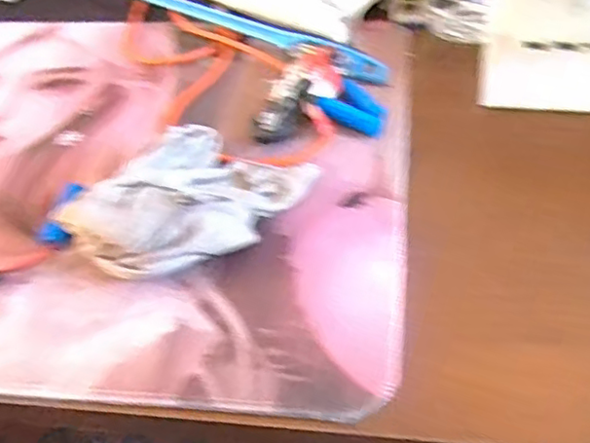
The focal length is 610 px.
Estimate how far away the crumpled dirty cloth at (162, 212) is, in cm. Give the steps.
Opposite edges: (40, 237), (318, 167)
True span: about 18.6 cm
Span in the image = sqrt((318 - 40)^2 + (237 - 167)^2) = 287 px
Distance from the camera = focal length * true span / span in the image = 610 * 18.6 / 287 = 39.5 cm
